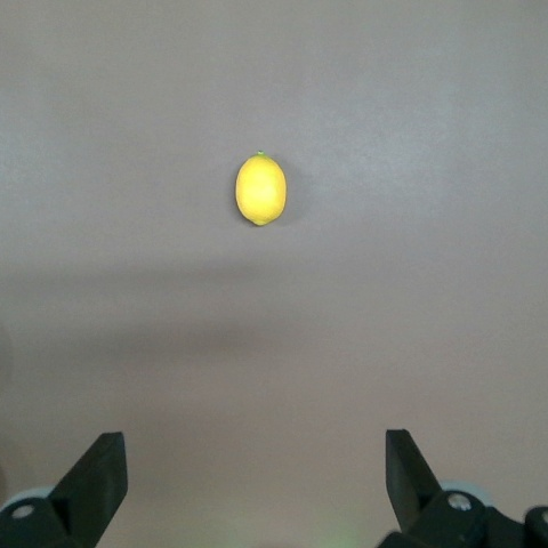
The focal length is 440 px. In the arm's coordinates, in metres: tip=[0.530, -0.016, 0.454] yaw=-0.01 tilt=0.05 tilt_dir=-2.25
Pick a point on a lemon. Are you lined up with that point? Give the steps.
Lemon: pixel (262, 179)
Where the gripper would land: (284, 269)
Offset right in the image ~ -0.025 m
Offset up in the image ~ 0.118 m
Image right, in the arm's axes = (cos(yaw), sin(yaw)) = (cos(-0.01), sin(-0.01)) = (1.000, -0.010)
Image up, in the arm's axes = (-sin(yaw), cos(yaw)) = (0.010, 1.000)
Move = offset right * image right + offset up * image up = -0.025 * (1.000, -0.010) + 0.118 * (0.010, 1.000) = (-0.024, 0.118) m
New position = tip + move = (0.530, -0.016) + (-0.024, 0.118) = (0.506, 0.102) m
Distance to move = sqrt((-0.024)**2 + 0.118**2) = 0.120 m
Lined up (within 0.02 m)? 0.120 >= 0.02, so no
